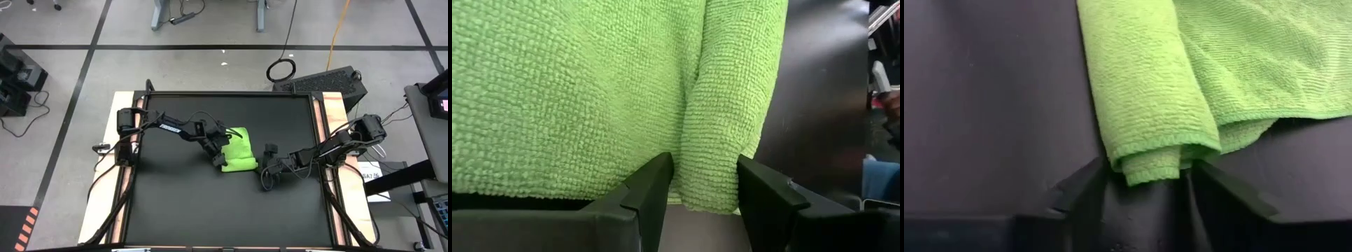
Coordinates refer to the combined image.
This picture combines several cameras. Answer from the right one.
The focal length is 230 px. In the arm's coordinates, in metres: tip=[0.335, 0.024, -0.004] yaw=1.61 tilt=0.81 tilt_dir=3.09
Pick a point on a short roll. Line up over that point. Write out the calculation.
Short roll: at (1142, 105)
Where the gripper would land: (1151, 165)
Offset right in the image ≈ -0.007 m
Offset up in the image ≈ 0.020 m
Image right, in the arm's axes = (cos(yaw), sin(yaw)) = (cos(1.61), sin(1.61)) = (-0.039, 0.999)
Image up, in the arm's axes = (-sin(yaw), cos(yaw)) = (-0.999, -0.039)
Move = offset right × image right + offset up × image up = -0.007 × (-0.039, 0.999) + 0.020 × (-0.999, -0.039) = (-0.020, -0.008) m
New position = tip + move = (0.335, 0.024) + (-0.020, -0.008) = (0.315, 0.016) m
Distance to move = √((-0.020)² + (-0.008)²) = 0.022 m
Lined up before the move (within 0.02 m)? 0.022 ≥ 0.02, so no
